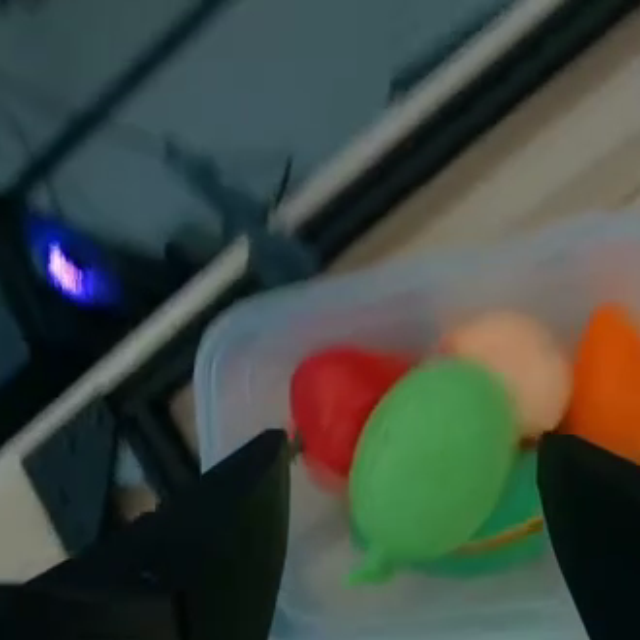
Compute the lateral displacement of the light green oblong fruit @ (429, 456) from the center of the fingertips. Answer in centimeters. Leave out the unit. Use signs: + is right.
1.1
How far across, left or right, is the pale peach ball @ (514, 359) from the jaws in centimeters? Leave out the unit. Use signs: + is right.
4.6
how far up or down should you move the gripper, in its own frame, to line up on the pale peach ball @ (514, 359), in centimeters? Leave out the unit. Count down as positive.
2.5
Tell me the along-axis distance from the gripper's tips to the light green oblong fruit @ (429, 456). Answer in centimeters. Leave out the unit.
7.8
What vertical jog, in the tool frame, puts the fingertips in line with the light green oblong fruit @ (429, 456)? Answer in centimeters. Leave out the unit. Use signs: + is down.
4.2
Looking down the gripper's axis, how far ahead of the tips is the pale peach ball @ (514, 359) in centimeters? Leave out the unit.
12.0
